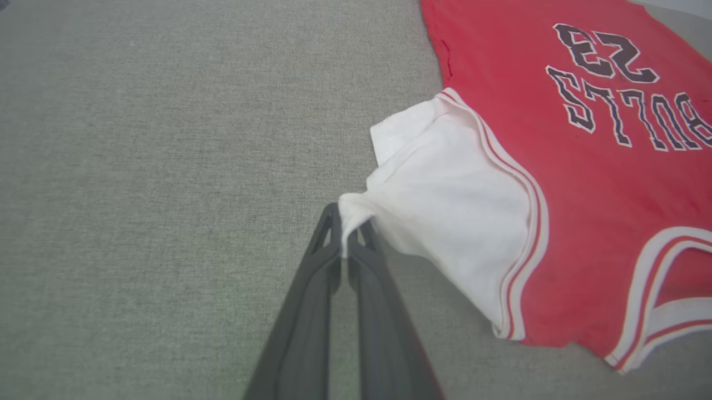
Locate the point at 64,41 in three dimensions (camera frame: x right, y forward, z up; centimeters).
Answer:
(-24.6, 21.1, 12.7)

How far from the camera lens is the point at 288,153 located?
0.17m

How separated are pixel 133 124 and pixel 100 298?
10.7 centimetres

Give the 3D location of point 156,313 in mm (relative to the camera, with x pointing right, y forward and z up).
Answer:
(-98, 130, -61)

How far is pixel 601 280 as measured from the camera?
0.488 feet

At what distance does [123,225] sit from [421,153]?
0.17m

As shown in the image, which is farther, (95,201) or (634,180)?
(634,180)

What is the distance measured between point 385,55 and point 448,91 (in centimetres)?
6.2

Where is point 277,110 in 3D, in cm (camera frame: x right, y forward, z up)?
(-5.3, 18.4, 5.5)

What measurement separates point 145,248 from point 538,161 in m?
0.24

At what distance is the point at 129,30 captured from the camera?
0.22m

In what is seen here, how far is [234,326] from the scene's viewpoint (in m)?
0.13

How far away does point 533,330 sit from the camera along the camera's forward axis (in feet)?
0.46

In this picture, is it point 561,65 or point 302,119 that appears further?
point 561,65

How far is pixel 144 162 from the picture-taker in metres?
0.16

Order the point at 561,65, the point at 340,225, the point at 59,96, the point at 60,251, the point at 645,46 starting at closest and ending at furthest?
the point at 340,225
the point at 60,251
the point at 59,96
the point at 561,65
the point at 645,46

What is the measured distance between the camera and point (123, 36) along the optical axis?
0.21 meters

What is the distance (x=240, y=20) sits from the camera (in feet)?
0.76

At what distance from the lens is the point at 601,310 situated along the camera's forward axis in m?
0.14

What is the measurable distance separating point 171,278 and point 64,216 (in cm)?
7.6

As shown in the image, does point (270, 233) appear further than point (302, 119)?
No

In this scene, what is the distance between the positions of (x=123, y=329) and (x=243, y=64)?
18.2 cm

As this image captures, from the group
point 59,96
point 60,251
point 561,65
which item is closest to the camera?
point 60,251
